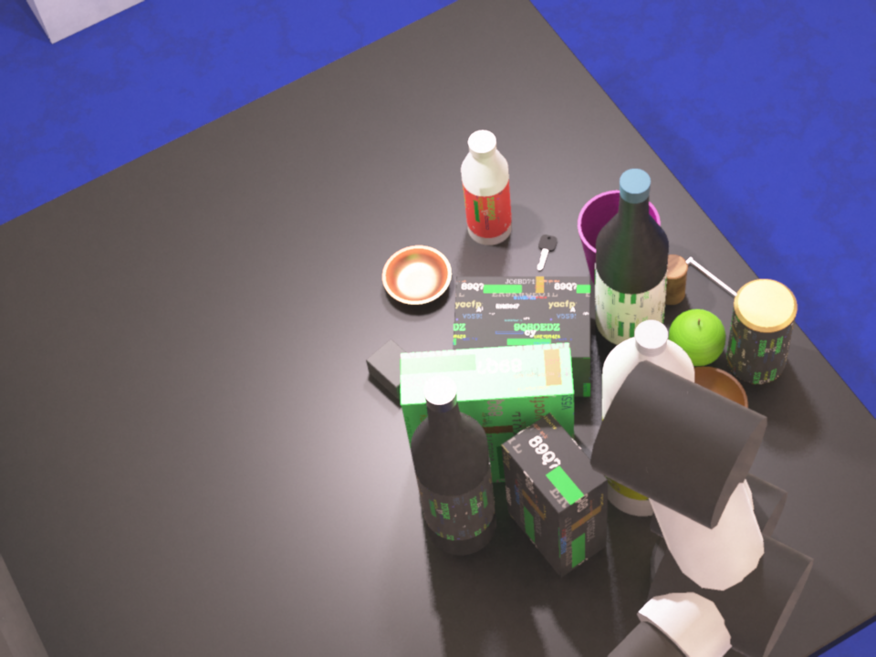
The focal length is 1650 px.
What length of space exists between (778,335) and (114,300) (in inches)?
30.58

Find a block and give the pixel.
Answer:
[387,367]

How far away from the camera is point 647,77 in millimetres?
3014

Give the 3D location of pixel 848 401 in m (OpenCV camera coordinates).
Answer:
(0.452, 0.080, 1.818)

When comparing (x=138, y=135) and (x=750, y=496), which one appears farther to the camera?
(x=138, y=135)

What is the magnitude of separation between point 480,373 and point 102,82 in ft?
5.529

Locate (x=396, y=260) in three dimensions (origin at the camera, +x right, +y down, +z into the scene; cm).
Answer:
(-4.9, -8.0, 194.1)

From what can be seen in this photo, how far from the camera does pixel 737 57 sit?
302.1 centimetres

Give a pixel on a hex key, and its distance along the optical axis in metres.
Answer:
(711, 276), 1.907 metres

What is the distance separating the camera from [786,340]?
1.768 meters

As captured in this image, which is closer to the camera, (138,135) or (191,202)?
(191,202)

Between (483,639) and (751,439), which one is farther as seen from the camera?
(483,639)

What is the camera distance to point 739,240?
281.9cm

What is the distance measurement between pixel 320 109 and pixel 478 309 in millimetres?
421

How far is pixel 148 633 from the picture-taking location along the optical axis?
174.3cm

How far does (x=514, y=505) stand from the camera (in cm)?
174.0

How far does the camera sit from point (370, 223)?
1989 millimetres

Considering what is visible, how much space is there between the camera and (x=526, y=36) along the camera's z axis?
211.8cm

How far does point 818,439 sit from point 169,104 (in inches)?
65.20
